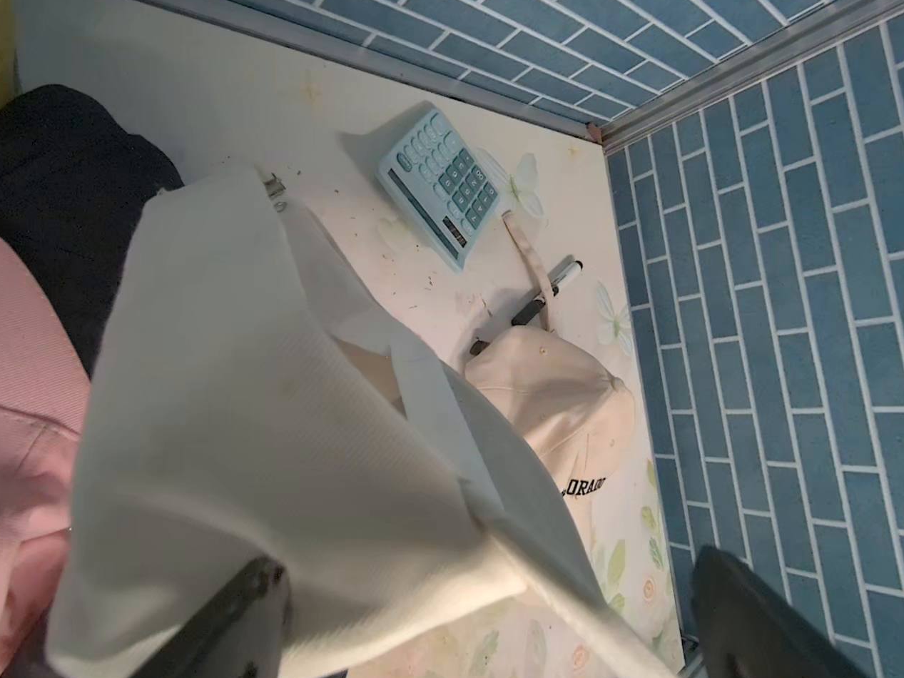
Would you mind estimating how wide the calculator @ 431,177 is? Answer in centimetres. 12 centimetres
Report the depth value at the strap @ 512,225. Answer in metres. 0.57 metres
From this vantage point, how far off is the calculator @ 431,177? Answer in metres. 0.48 metres
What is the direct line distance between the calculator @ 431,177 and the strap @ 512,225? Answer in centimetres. 13 centimetres
